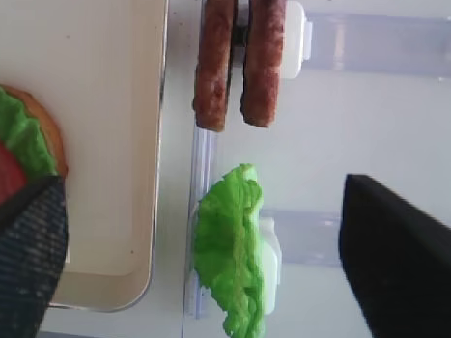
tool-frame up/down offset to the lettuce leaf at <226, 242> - Down: 11.6 cm
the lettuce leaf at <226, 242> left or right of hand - Right
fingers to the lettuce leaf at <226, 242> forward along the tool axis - 13.5 cm
